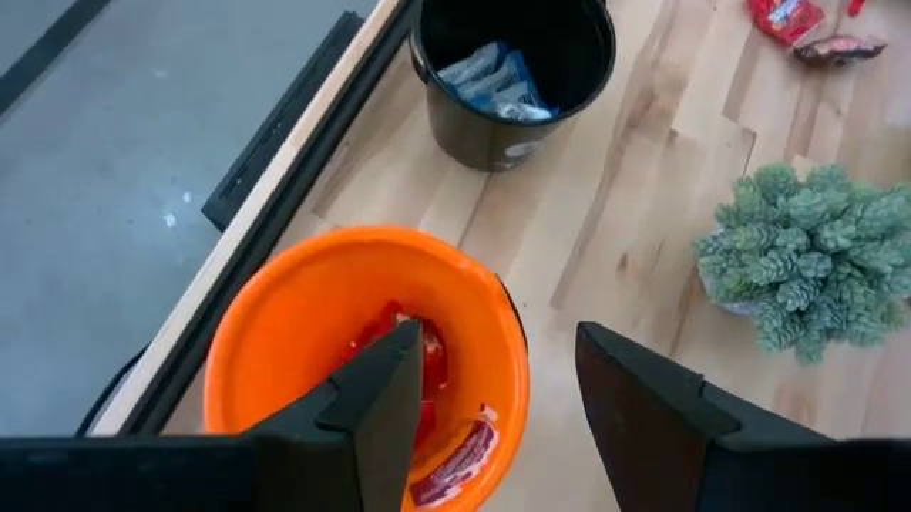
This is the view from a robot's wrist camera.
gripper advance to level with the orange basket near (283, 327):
15 centimetres
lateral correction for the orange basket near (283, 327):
Left
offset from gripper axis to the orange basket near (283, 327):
Left 12 centimetres and down 8 centimetres
